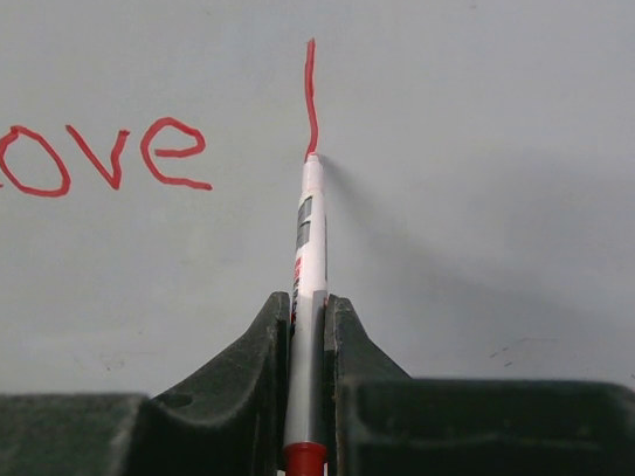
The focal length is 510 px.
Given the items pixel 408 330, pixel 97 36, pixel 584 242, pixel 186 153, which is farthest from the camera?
pixel 408 330

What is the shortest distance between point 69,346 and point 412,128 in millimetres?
208

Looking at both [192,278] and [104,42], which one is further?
[192,278]

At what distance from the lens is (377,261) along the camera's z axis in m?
0.247

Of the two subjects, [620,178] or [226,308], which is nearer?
[620,178]

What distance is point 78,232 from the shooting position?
231 millimetres

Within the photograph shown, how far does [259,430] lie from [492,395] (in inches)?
2.09

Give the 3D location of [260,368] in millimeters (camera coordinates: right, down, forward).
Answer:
(-10, 24, 94)

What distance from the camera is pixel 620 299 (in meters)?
0.270

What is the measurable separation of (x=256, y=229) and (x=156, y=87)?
7.4cm

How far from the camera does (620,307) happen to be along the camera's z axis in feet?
0.895

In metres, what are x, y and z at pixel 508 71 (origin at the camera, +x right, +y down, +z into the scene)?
(0.074, -0.065, 0.196)

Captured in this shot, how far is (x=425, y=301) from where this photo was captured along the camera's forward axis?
26.3 cm

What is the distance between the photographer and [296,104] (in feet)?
0.661

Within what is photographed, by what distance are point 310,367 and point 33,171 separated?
0.162m

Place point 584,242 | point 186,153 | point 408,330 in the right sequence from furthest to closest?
point 408,330, point 584,242, point 186,153

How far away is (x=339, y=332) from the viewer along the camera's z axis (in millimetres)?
116

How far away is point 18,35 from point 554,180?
0.728 ft

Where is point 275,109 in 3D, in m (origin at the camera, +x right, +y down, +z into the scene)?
(-0.016, -0.051, 0.202)

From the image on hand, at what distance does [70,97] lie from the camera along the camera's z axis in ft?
0.648

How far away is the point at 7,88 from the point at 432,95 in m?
0.162

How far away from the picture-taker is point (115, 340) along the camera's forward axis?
270mm
